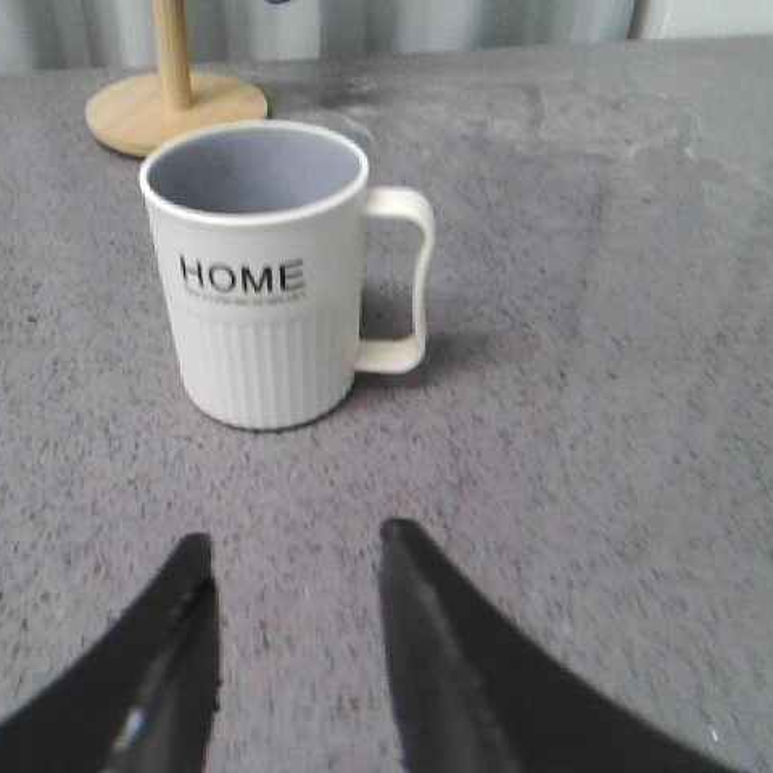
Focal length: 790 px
Looking at this frame, should the TCP go left to align with the cup? Format: JSON

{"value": true}

What side-to-side motion aligns the claw with the handle at 398,355 (metres)? Format: JSON Positive means right.

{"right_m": 0.043}

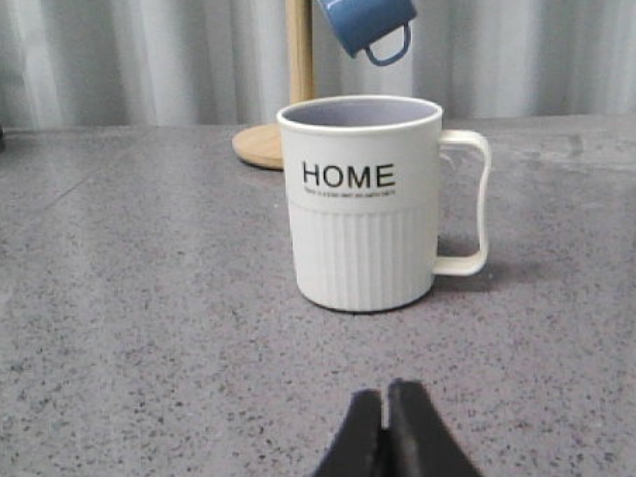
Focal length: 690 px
Looking at this frame, should the TCP go left to align with the handle at 448,265? Format: JSON

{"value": false}

What side-to-side motion aligns the claw with the cup at 360,152 (metres)? Format: JSON Count right as positive.

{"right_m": -0.012}

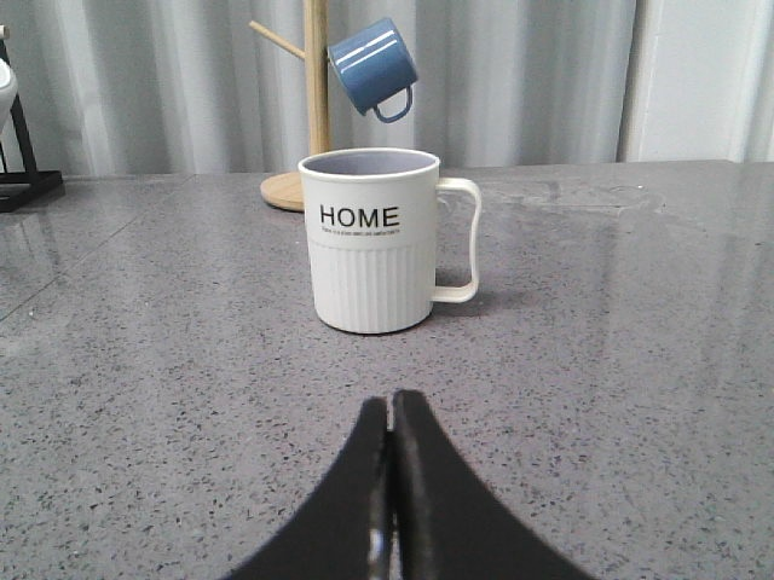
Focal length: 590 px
Looking at this frame, should the TCP go left to align with the cup at 369,198? Format: JSON

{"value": true}

What side-to-side motion aligns the claw with the handle at 457,295 (metres)? Format: JSON Count right as positive.

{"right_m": 0.041}

